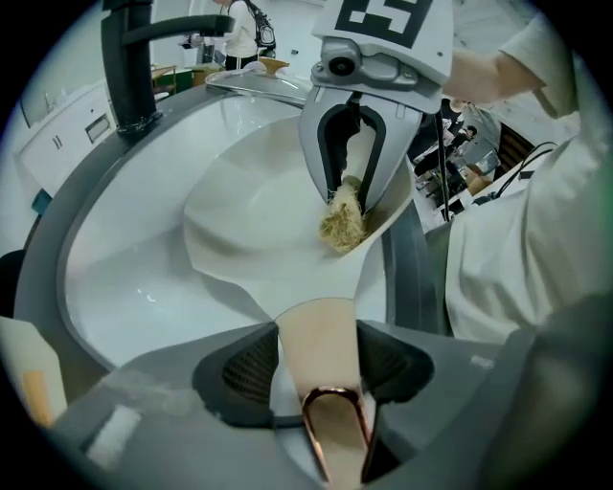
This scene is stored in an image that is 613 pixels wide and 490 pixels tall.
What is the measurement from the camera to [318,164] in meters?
0.113

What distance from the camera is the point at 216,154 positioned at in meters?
0.224

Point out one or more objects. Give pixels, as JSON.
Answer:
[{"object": "bristles", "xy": [342, 226]}, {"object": "pan handle", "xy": [320, 350]}]

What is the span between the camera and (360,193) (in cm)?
11.8

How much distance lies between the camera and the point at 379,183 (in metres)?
0.103

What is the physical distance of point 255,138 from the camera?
0.789 ft

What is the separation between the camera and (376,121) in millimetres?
80

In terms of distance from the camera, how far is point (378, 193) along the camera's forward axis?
4.24 inches

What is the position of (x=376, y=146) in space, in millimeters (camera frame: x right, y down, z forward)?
(51, -77, 91)

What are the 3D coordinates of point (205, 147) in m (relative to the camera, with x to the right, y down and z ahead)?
(-0.194, -0.187, 0.202)

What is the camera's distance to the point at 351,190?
116 millimetres
